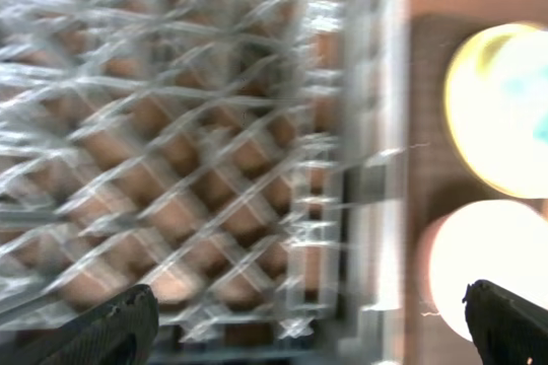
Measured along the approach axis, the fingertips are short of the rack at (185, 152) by 18.5 cm.
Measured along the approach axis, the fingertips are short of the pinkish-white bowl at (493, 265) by 15.4 cm.
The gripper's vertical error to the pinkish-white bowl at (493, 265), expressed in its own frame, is 11.7 cm down.
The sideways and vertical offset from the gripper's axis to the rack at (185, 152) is 10.2 cm to the left and 2.5 cm down.
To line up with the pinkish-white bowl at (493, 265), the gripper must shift right.
